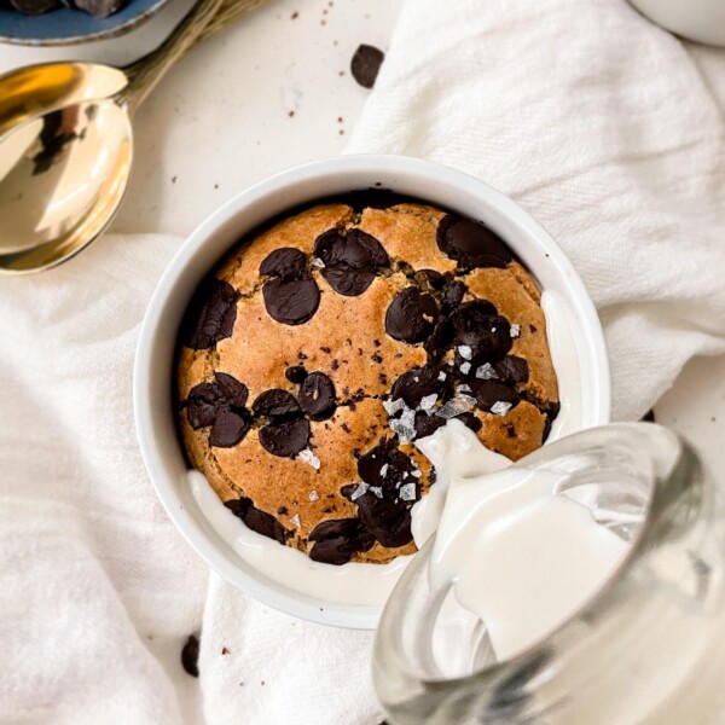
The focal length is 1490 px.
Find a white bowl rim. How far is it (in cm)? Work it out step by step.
Pixel: (206, 235)
Edges: (169, 514), (496, 191)
Size in the image = √((496 - 169)² + (514 - 191)²) = 460 px
Actual size ≈ 10.5 cm
Depth = focal length · actual size / size in the image = 1490 · 10.5 / 460 = 34.0 cm
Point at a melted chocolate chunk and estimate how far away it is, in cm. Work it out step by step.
Pixel: (349, 260)
Edges: (317, 238), (375, 276)
Size in the image = √((375 - 317)² + (276 - 238)²) = 69 px
Actual size ≈ 1.6 cm
Depth = focal length · actual size / size in the image = 1490 · 1.6 / 69 = 34.6 cm
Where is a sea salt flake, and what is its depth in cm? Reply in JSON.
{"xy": [456, 406], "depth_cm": 33.8}
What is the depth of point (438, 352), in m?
0.338
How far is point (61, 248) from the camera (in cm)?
39.4
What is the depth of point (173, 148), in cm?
40.3
